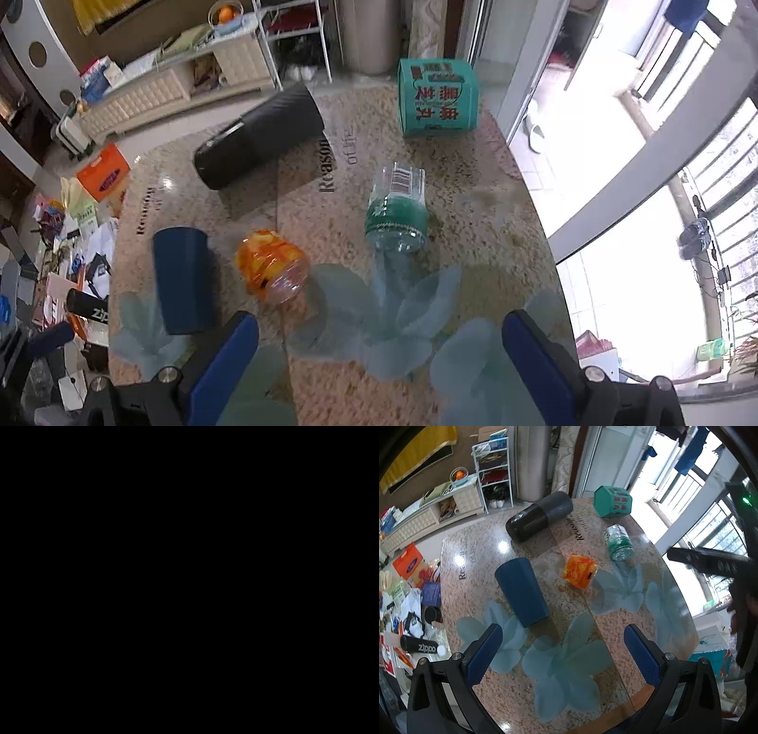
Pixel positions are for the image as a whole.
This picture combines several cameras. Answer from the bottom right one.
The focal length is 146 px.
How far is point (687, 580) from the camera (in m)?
1.389
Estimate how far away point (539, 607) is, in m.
0.234
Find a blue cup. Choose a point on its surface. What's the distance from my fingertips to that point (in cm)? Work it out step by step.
Where the fingertips would meet: pixel (565, 621), depth ≈ 13.1 cm
Blue cup: pixel (522, 592), depth ≈ 23.1 cm
Forward = object depth − fingertip depth = 23.1 − 13.1 = 10.0 cm
Right of the fingertips ≈ -7.0 cm
Down from the fingertips ≈ -2.1 cm
Total distance = √(forward² + right² + down²) = √(10.0² + (-7.0)² + (-2.1)²) = 12.4 cm
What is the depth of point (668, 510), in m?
1.780
